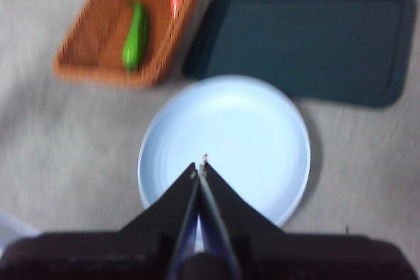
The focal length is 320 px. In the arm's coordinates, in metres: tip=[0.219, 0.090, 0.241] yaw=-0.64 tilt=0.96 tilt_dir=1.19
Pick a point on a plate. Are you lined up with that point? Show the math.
Plate: pixel (223, 145)
Where the gripper would land if it went straight down: (278, 258)
Error right in the picture ≈ -0.049 m
Error up in the picture ≈ 0.123 m
Picture right, in the arm's axes = (cos(yaw), sin(yaw)) = (cos(-0.64), sin(-0.64)) = (0.802, -0.597)
Picture up, in the arm's axes = (-sin(yaw), cos(yaw)) = (0.597, 0.802)
Move = error right × picture right + error up × picture up = -0.049 × (0.802, -0.597) + 0.123 × (0.597, 0.802) = (0.034, 0.128) m
Target = tip + move = (0.219, 0.090) + (0.034, 0.128) = (0.253, 0.218) m
Distance to move = √(0.034² + 0.128²) = 0.132 m
Lined up (within 0.02 m)? 0.132 ≥ 0.02, so no
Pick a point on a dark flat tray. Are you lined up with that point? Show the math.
Dark flat tray: pixel (307, 47)
Where the gripper would land if it went straight down: (278, 258)
Error right in the picture ≈ 0.065 m
Error up in the picture ≈ 0.233 m
Picture right, in the arm's axes = (cos(yaw), sin(yaw)) = (cos(-0.64), sin(-0.64)) = (0.802, -0.597)
Picture up, in the arm's axes = (-sin(yaw), cos(yaw)) = (0.597, 0.802)
Move = error right × picture right + error up × picture up = 0.065 × (0.802, -0.597) + 0.233 × (0.597, 0.802) = (0.191, 0.148) m
Target = tip + move = (0.219, 0.090) + (0.191, 0.148) = (0.410, 0.238) m
Distance to move = √(0.191² + 0.148²) = 0.242 m
Lined up (within 0.02 m)? 0.242 ≥ 0.02, so no
